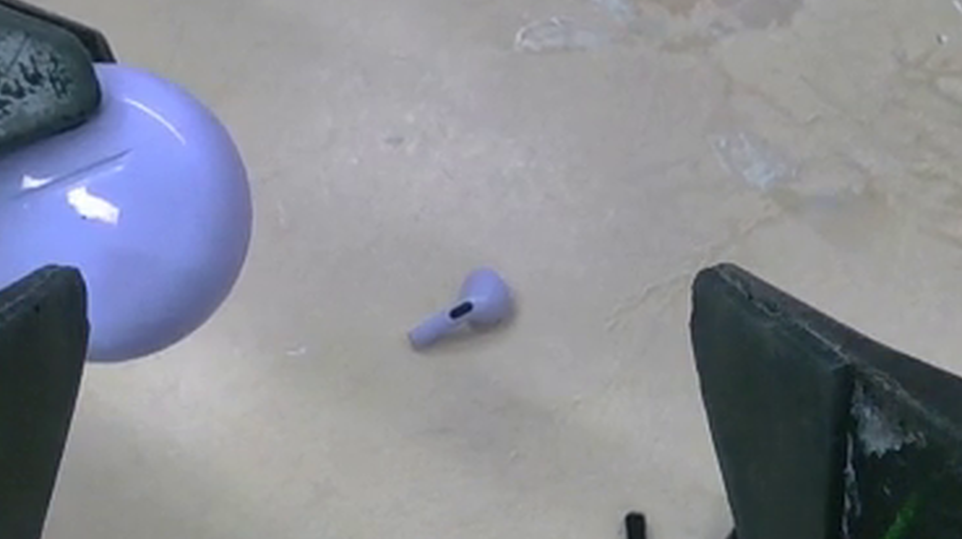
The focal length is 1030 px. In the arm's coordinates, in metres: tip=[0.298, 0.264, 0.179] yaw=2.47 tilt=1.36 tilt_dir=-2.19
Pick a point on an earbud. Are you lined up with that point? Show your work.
Earbud: at (486, 303)
Going straight down, the gripper lands at: (536, 483)
Offset right in the picture ≈ -0.009 m
Offset up in the picture ≈ 0.050 m
Picture right, in the arm's axes = (cos(yaw), sin(yaw)) = (cos(2.47), sin(2.47)) = (-0.783, 0.622)
Picture up, in the arm's axes = (-sin(yaw), cos(yaw)) = (-0.622, -0.783)
Move = offset right · picture right + offset up · picture up = -0.009 · (-0.783, 0.622) + 0.050 · (-0.622, -0.783) = (-0.024, -0.045) m
New position = tip + move = (0.298, 0.264) + (-0.024, -0.045) = (0.274, 0.219) m
Length of the move = √((-0.024)² + (-0.045)²) = 0.051 m
Lined up (within 0.02 m)? 0.051 ≥ 0.02, so no
